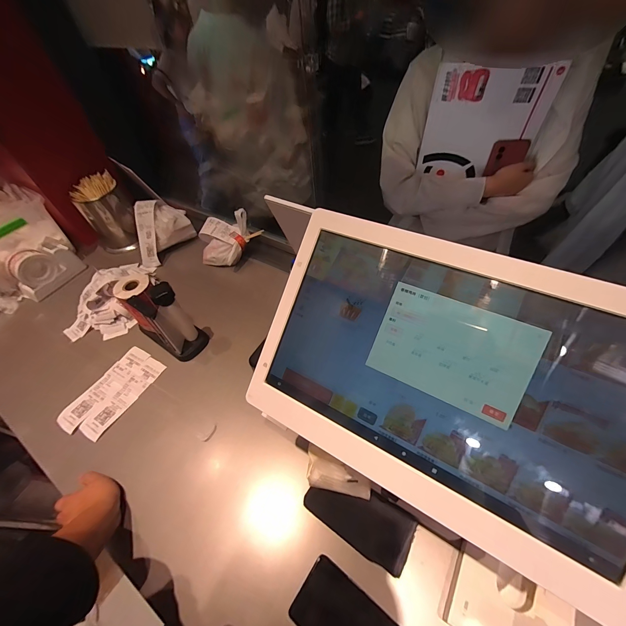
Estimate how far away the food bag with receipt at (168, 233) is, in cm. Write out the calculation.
Opposite edges: (152, 199), (152, 270)
Actual size ≈ 20.3 cm
Size in the image = 270 - 199 = 71 px
Focal length ≈ 300 px
Depth = focal length * actual size / size in the image = 300 * 20.3 / 71 = 85.8 cm
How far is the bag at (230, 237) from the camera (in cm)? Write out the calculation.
Opposite edges: (198, 233), (262, 233)
Actual size ≈ 17.2 cm
Size in the image = 262 - 198 = 64 px
Depth = focal length * actual size / size in the image = 300 * 17.2 / 64 = 80.6 cm
